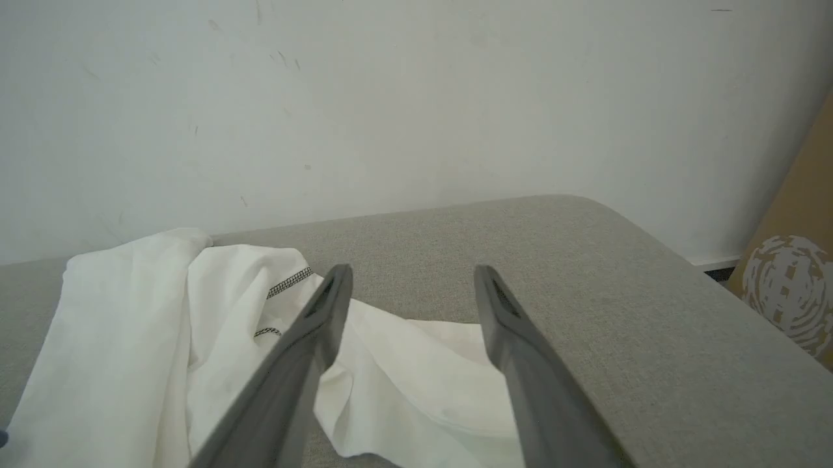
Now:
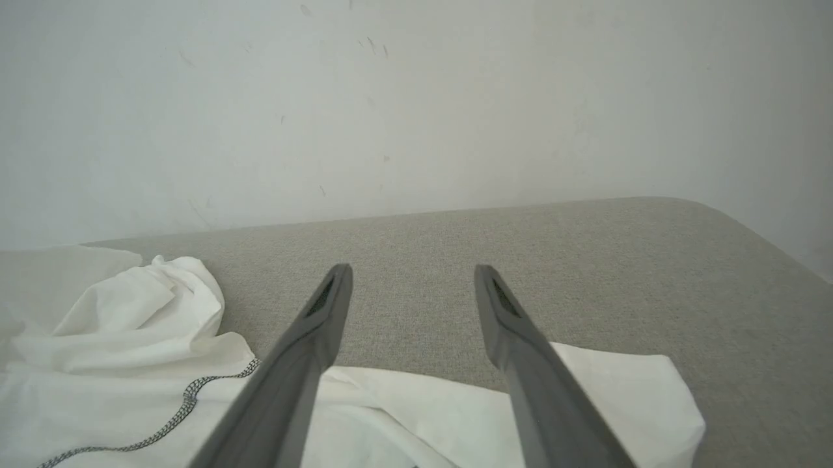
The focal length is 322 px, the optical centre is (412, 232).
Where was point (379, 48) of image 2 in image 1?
[291, 62]
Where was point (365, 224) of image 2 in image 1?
[282, 231]
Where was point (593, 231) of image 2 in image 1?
[490, 225]
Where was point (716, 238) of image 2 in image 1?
[591, 226]
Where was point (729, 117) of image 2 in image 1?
[608, 124]
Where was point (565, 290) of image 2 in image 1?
[458, 277]
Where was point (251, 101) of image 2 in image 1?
[161, 113]
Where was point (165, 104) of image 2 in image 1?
[67, 117]
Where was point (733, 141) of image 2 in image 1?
[614, 144]
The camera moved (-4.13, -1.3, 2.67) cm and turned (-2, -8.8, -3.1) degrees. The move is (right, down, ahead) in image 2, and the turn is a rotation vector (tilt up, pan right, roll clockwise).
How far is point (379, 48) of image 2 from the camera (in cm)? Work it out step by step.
In image 1: (291, 62)
Lens distortion: small
Without the rotation = (291, 62) rotated by (2, 8.8, 3.1) degrees = (352, 50)
Disparity in x = 352 − 379 = -27 px
Pixels from centre = 352 − 412 = -60 px
Depth = (focal length × move right − pixels from centre × move ahead) / disparity = (322 × (-4.13) − (-60) × 2.67) / (-27) = (-1329.86 − (-160.2)) / (-27) = -1169.66 / (-27) = 43.3 cm
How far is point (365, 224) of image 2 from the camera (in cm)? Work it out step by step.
In image 1: (282, 231)
Lens distortion: small
Without the rotation = (282, 231) rotated by (2, 8.8, 3.1) degrees = (337, 215)
Disparity in x = 337 − 365 = -28 px
Pixels from centre = 337 − 412 = -75 px
Depth = (focal length × move right − pixels from centre × move ahead) / disparity = (322 × (-4.13) − (-75) × 2.67) / (-28) = (-1329.86 − (-200.25)) / (-28) = -1129.61 / (-28) = 40.3 cm
